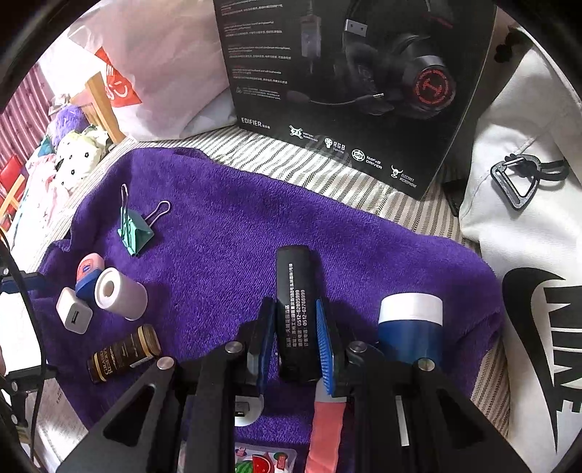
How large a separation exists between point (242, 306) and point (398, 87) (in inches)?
6.77

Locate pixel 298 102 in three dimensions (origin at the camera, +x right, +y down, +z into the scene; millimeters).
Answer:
(2, -122, 161)

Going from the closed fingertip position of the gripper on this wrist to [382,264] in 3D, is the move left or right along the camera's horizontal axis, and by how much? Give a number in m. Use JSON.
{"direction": "right", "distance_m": 0.049}

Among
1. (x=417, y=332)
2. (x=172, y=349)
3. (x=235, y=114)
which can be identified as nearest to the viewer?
(x=417, y=332)

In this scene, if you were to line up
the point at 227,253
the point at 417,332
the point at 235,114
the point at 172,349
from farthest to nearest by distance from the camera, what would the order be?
the point at 235,114 → the point at 227,253 → the point at 172,349 → the point at 417,332

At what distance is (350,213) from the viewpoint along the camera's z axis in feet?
0.393

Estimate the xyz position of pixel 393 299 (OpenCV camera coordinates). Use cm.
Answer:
(4.7, 2.5, 9.9)

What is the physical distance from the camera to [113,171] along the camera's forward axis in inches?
6.40

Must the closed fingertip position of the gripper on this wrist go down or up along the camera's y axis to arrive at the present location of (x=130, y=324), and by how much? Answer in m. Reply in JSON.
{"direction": "down", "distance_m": 0.019}

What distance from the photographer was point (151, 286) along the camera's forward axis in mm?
137

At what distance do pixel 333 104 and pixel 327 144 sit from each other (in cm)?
4.3

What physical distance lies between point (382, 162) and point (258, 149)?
0.121m

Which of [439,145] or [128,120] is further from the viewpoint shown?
[128,120]

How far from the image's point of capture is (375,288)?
5.00 inches

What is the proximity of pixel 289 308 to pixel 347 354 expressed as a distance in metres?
0.048

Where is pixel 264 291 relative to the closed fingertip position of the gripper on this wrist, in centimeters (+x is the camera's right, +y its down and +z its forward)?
(-2.0, -1.0, 0.4)

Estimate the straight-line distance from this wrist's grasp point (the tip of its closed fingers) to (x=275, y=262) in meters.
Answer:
0.033

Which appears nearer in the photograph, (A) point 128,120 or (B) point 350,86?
(B) point 350,86

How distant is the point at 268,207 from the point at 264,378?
10.1cm

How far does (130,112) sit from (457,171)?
0.349 m

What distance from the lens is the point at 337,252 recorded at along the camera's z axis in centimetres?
13.4

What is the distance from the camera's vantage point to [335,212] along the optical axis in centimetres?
12.2

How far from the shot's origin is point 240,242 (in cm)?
15.0

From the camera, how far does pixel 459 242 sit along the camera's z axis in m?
0.150

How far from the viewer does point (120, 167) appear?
0.549 ft

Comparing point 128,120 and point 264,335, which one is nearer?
point 264,335

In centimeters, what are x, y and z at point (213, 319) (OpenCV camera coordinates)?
(-5.0, 4.4, 12.6)
